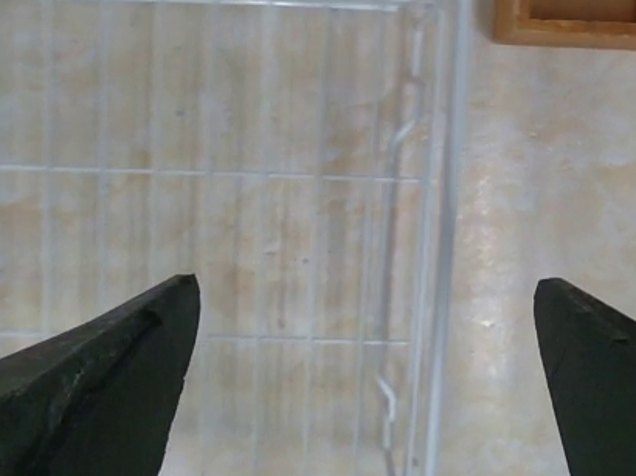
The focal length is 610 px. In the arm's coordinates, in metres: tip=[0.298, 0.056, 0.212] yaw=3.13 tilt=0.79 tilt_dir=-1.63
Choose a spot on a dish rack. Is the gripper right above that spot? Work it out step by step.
Dish rack: pixel (114, 120)
Going straight down, the gripper lands at: (353, 205)
Error right in the picture ~ -0.135 m
Error up in the picture ~ 0.047 m
Picture right, in the arm's axes = (cos(yaw), sin(yaw)) = (cos(3.13), sin(3.13)) = (-1.000, 0.012)
Picture up, in the arm's axes = (-sin(yaw), cos(yaw)) = (-0.012, -1.000)
Move = error right * picture right + error up * picture up = -0.135 * (-1.000, 0.012) + 0.047 * (-0.012, -1.000) = (0.134, -0.049) m
Goal = tip + move = (0.298, 0.056) + (0.134, -0.049) = (0.432, 0.007) m
Distance to move = sqrt(0.134**2 + (-0.049)**2) = 0.143 m
Lined up (within 0.02 m)? 0.143 >= 0.02, so no
